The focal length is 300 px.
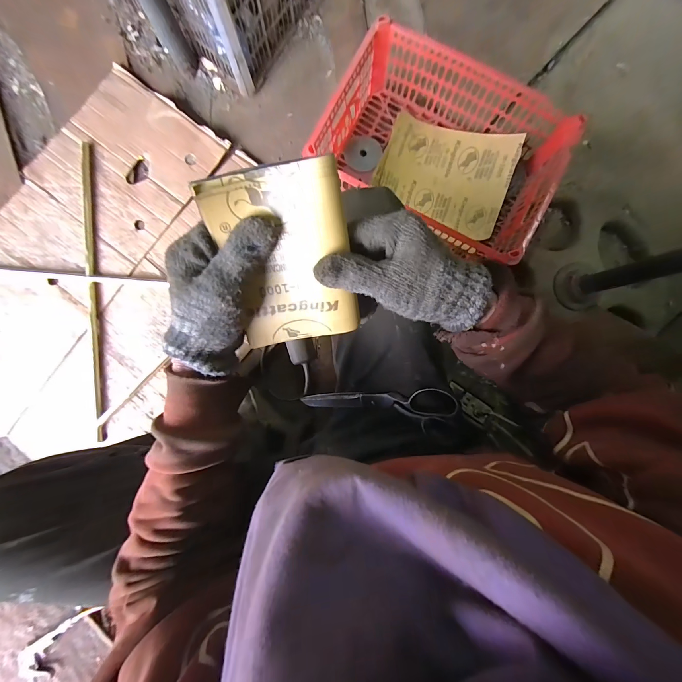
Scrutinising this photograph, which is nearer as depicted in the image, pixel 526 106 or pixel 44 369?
pixel 526 106

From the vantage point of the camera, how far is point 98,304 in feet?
2.11

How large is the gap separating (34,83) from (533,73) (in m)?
1.14

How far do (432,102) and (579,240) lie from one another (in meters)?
0.44

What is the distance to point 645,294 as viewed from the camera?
0.67 meters

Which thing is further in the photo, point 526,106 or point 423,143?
point 423,143

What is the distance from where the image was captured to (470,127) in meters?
0.65

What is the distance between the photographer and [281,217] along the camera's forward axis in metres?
0.24

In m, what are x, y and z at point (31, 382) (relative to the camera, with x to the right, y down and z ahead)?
(-0.644, 0.087, 0.616)

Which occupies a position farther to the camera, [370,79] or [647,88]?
[647,88]

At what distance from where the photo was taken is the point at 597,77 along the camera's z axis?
27.47 inches

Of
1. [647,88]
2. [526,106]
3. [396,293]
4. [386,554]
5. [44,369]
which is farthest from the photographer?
[647,88]

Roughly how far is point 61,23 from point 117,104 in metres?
0.22

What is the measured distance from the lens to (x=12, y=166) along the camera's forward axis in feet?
2.18

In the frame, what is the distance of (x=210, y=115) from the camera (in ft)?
2.22

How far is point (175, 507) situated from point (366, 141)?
2.383 ft

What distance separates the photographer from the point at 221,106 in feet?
2.23

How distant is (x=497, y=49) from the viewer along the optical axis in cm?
67.5

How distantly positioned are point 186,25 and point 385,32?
15.74 inches

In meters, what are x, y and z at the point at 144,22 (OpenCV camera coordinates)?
(-0.430, -0.698, 0.649)

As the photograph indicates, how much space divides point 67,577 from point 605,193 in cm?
109.7

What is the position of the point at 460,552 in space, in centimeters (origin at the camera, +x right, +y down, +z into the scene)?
(4.1, 7.2, 10.1)

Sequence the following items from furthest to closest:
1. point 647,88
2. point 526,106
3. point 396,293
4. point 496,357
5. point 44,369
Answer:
point 647,88 → point 44,369 → point 526,106 → point 496,357 → point 396,293
